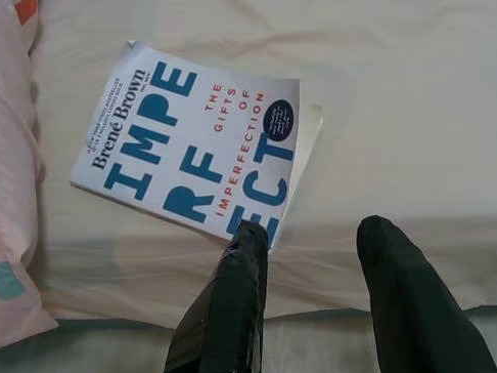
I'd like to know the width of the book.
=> Approximately 0.204 meters.
